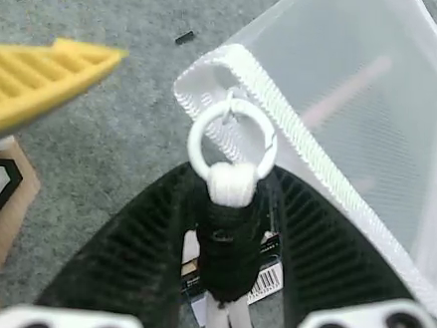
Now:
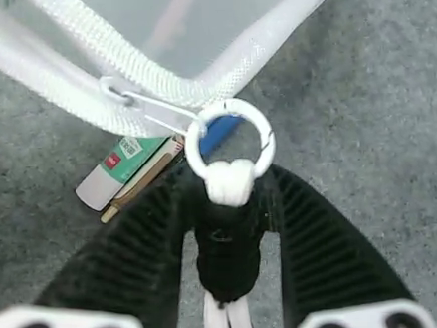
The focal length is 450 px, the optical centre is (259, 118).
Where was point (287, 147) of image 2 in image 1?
hidden
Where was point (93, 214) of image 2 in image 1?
hidden
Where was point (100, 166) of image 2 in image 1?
hidden
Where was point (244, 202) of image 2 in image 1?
moved
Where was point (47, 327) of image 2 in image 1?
on the gripper
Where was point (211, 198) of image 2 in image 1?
moved
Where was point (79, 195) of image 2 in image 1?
hidden
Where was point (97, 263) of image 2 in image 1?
on the gripper
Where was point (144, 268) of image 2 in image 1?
on the gripper
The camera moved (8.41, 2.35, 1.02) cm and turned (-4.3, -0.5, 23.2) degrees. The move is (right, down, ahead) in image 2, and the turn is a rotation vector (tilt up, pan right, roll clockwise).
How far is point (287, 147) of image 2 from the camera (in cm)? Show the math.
Same point in image 1: hidden, so can't triangulate
Estimated depth ~ 29.5 cm
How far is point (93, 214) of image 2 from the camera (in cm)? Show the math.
Same point in image 1: hidden, so can't triangulate
Estimated depth ~ 27.9 cm
